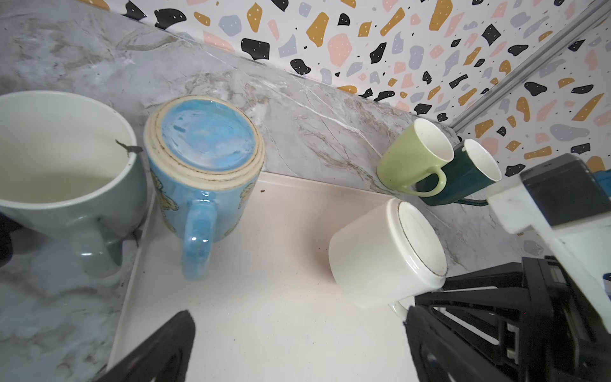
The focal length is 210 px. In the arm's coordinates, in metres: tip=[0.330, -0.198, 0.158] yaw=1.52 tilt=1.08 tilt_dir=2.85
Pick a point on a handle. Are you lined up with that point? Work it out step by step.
Handle: pixel (200, 226)
Spot straight below the gripper: (241, 333)
Error right in the picture ≈ -0.053 m
Error up in the picture ≈ 0.054 m
Picture right, in the arm's axes = (cos(yaw), sin(yaw)) = (cos(1.52), sin(1.52)) = (0.051, 0.999)
Picture up, in the arm's axes = (-sin(yaw), cos(yaw)) = (-0.999, 0.051)
Move = error right × picture right + error up × picture up = -0.053 × (0.051, 0.999) + 0.054 × (-0.999, 0.051) = (-0.057, -0.050) m
Goal = tip + move = (0.330, -0.198) + (-0.057, -0.050) = (0.273, -0.248) m
Length of the move = √((-0.057)² + (-0.050)²) = 0.076 m
Lined up (within 0.02 m)? 0.076 ≥ 0.02, so no
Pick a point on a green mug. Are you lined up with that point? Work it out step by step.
Green mug: pixel (421, 152)
Spot straight below the gripper: (241, 333)
Error right in the picture ≈ 0.220 m
Error up in the picture ≈ 0.222 m
Picture right, in the arm's axes = (cos(yaw), sin(yaw)) = (cos(1.52), sin(1.52)) = (0.051, 0.999)
Picture up, in the arm's axes = (-sin(yaw), cos(yaw)) = (-0.999, 0.051)
Move = error right × picture right + error up × picture up = 0.220 × (0.051, 0.999) + 0.222 × (-0.999, 0.051) = (-0.211, 0.231) m
Goal = tip + move = (0.330, -0.198) + (-0.211, 0.231) = (0.119, 0.033) m
Length of the move = √((-0.211)² + 0.231²) = 0.313 m
Lined up (within 0.02 m)? 0.313 ≥ 0.02, so no
